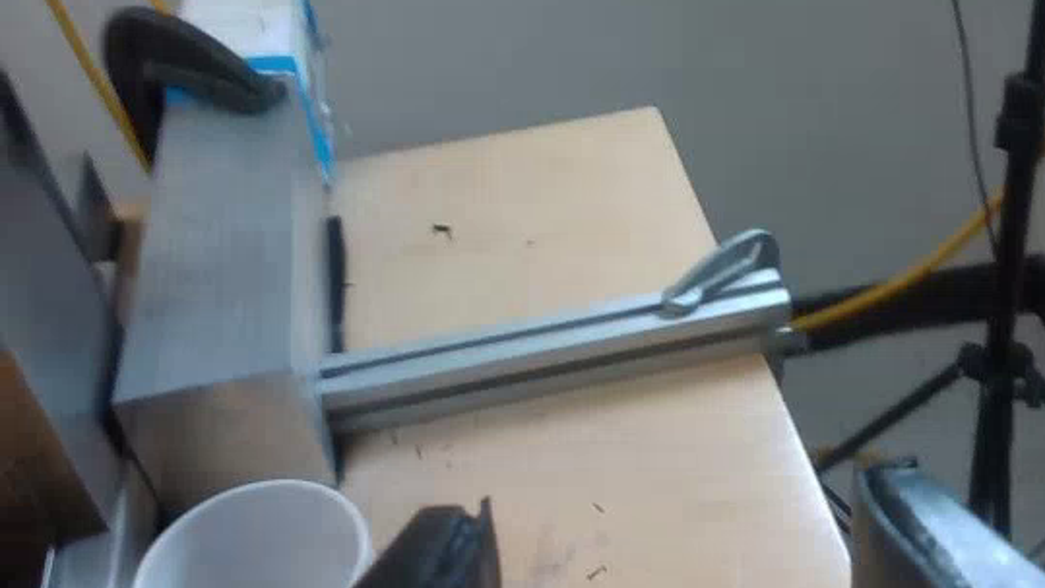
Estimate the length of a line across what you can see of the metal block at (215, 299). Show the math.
Physical span ≈ 9.6 cm
Edges: (132, 303), (324, 296)
Apparent span = √((324 - 132)² + (303 - 296)²) = 192 px
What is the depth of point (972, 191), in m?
1.639
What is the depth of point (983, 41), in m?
1.491
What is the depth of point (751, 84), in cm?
147.2
